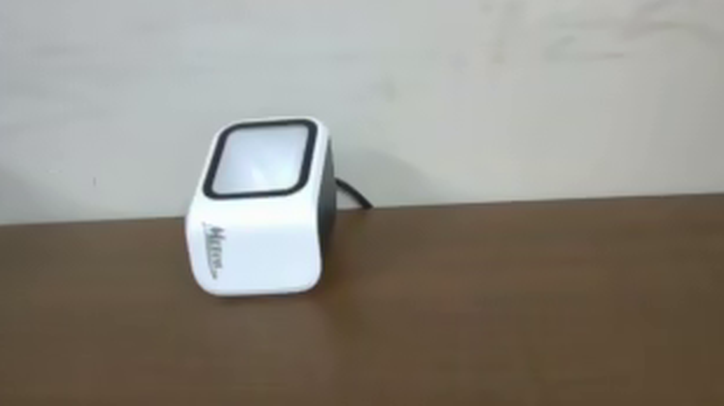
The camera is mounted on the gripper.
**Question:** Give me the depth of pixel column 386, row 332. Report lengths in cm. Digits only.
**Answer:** 46.2

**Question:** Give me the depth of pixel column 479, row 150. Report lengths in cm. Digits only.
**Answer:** 61.3

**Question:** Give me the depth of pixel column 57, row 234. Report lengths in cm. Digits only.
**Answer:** 67.8

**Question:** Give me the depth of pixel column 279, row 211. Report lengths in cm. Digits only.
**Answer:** 50.7

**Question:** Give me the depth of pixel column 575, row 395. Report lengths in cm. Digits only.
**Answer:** 38.1

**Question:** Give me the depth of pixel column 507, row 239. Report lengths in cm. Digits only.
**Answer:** 56.1

